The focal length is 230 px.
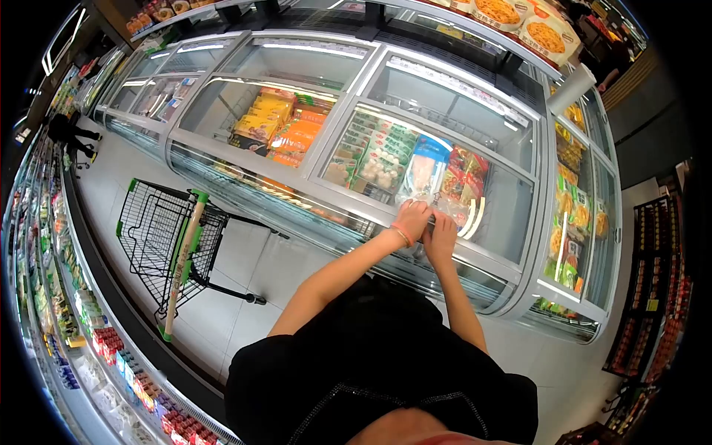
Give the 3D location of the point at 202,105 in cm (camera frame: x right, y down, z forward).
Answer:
(-67.8, -53.2, 76.8)

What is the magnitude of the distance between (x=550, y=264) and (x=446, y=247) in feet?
2.64

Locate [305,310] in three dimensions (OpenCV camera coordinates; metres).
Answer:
(-0.068, 0.131, 0.315)

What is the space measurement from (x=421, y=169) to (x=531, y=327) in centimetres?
89.9

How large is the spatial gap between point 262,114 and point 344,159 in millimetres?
529

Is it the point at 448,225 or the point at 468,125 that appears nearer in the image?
the point at 448,225

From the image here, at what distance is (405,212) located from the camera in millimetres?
508

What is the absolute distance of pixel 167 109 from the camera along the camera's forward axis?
1.02 meters

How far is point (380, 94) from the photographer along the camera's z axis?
3.301 feet

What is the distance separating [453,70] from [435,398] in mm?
977

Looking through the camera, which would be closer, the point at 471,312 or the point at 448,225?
the point at 471,312

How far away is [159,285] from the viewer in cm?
73.1

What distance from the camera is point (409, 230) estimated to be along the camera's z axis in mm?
488

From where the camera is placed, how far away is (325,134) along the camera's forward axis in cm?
63.9

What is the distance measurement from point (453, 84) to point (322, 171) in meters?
0.63

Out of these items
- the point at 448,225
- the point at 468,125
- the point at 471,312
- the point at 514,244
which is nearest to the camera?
the point at 471,312

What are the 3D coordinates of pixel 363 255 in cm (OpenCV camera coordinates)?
(2.1, 6.4, 44.0)

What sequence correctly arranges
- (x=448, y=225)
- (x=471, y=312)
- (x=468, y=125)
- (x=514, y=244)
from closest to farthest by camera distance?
(x=471, y=312)
(x=448, y=225)
(x=514, y=244)
(x=468, y=125)

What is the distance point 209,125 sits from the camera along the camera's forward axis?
0.88 metres

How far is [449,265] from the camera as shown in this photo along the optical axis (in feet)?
1.57

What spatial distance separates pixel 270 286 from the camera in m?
1.44

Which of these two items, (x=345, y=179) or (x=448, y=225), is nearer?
(x=448, y=225)

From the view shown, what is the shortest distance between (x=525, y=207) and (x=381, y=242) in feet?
1.84
